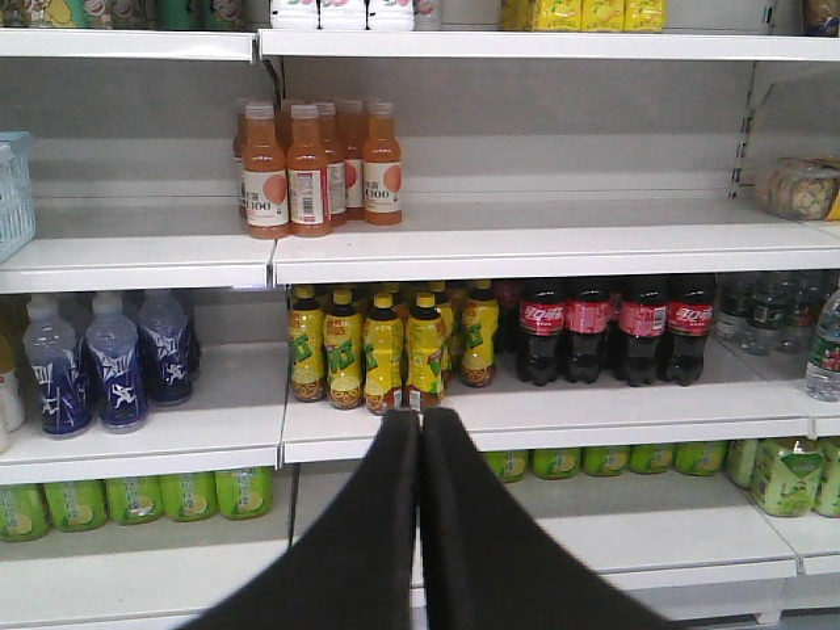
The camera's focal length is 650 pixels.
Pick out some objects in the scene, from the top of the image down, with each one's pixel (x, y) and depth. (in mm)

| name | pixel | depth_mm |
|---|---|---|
| orange sauce bottle | [381, 152] | 1053 |
| orange sauce bottle | [263, 159] | 960 |
| orange sauce bottle | [307, 162] | 975 |
| cola bottle | [542, 301] | 1127 |
| cola bottle | [643, 311] | 1129 |
| blue bottle | [112, 337] | 981 |
| cola bottle | [681, 347] | 1162 |
| green snack bag | [647, 458] | 1328 |
| green snack bag | [700, 458] | 1323 |
| green snack bag | [597, 461] | 1317 |
| green snack bag | [562, 462] | 1302 |
| green snack bag | [785, 479] | 1211 |
| green snack bag | [242, 494] | 1198 |
| green snack bag | [192, 496] | 1197 |
| green snack bag | [131, 500] | 1186 |
| green snack bag | [75, 505] | 1169 |

